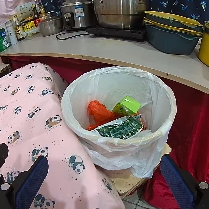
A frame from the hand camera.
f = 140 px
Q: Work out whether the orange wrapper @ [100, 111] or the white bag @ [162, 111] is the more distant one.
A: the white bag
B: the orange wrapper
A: B: the orange wrapper
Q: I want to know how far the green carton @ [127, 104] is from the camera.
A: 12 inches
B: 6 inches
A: A: 12 inches
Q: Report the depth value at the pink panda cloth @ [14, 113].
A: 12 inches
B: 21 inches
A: A: 12 inches
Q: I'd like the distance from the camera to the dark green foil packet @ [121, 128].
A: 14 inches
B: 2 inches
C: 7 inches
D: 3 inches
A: A: 14 inches
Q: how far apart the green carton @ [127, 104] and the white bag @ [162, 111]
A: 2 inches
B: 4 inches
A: B: 4 inches
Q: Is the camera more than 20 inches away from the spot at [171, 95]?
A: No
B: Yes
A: A: No
